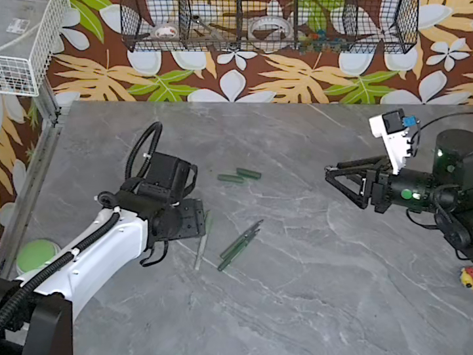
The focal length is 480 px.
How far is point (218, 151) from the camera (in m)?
1.15
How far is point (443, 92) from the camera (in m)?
1.23
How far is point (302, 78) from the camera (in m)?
1.19
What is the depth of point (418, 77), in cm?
119.7
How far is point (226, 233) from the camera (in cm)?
101.1
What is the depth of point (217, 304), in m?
0.91
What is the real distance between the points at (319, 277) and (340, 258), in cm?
6.2
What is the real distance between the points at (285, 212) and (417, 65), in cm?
48.4
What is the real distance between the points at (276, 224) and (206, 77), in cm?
41.9
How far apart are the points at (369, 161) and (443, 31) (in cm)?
49.4
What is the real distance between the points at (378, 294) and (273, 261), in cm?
21.4
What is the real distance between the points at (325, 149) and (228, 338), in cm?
49.8
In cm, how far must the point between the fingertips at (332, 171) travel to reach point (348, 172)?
5.5
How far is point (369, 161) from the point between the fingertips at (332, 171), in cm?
6.0
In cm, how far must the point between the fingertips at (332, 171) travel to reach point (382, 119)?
12.2
